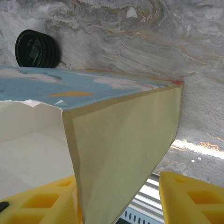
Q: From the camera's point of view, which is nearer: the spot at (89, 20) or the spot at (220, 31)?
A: The spot at (220, 31) is closer to the camera.
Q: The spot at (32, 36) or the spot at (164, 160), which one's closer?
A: The spot at (164, 160) is the nearer one.
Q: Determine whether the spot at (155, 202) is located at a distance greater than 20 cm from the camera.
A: yep
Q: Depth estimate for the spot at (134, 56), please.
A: 33.2 cm or so.
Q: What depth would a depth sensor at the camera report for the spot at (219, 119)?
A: Its depth is about 27.8 cm.
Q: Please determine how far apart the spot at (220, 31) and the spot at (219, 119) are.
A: It comes to 13.2 cm.
